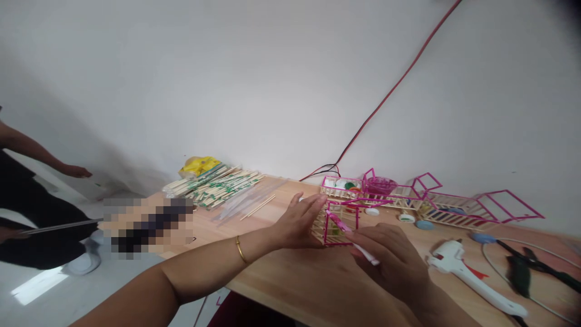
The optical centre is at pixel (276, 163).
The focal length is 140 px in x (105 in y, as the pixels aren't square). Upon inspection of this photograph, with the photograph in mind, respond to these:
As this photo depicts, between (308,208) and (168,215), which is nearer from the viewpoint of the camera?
(308,208)

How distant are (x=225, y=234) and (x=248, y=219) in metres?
0.068

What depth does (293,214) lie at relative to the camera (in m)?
0.299

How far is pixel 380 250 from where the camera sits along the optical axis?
178 mm

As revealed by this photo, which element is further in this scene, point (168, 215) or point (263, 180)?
point (263, 180)

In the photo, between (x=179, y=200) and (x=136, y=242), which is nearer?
(x=136, y=242)

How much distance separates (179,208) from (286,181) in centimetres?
34.7

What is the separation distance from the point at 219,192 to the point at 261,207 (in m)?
0.151

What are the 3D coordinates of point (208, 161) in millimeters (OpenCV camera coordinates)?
(-239, -8, 509)

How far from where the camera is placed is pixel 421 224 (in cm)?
37.5

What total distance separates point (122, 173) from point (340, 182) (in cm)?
195.5

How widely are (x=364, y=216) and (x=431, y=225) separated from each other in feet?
0.515

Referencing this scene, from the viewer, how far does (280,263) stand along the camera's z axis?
12.31 inches

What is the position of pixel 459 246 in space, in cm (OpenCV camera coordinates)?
(40.3, 24.1, 31.6)

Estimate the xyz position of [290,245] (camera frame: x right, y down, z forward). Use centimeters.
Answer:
(2.8, 20.7, 27.4)

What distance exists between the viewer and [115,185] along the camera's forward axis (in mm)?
1384

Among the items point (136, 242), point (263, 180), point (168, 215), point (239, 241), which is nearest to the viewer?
point (239, 241)

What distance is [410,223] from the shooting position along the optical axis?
38.4cm

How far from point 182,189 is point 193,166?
0.098m

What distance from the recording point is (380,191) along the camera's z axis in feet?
1.342

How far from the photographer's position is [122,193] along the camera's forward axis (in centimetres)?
140.2

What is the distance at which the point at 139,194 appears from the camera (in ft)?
4.738

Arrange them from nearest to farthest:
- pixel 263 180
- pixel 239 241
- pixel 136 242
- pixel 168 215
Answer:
pixel 239 241, pixel 136 242, pixel 168 215, pixel 263 180
